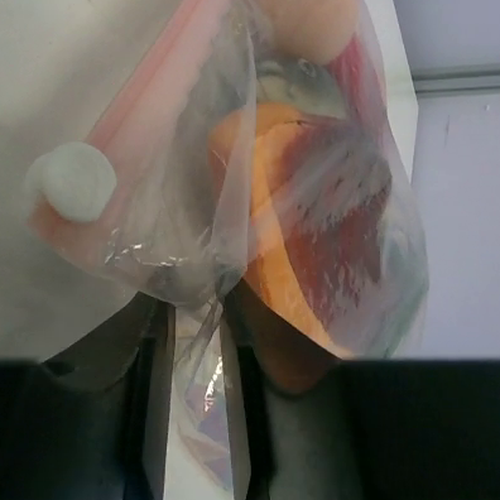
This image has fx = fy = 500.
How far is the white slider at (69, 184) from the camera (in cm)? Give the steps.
Physical span ≈ 1.4 cm
Edges: (58, 211), (86, 144)
Span in the image = sqrt((86 - 58)^2 + (211 - 144)^2) = 73 px
Distance from the camera = focal length * physical span / span in the image = 500 * 1.4 / 73 = 9.6 cm
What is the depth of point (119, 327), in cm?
9.5
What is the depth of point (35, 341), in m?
0.134
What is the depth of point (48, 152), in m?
0.134
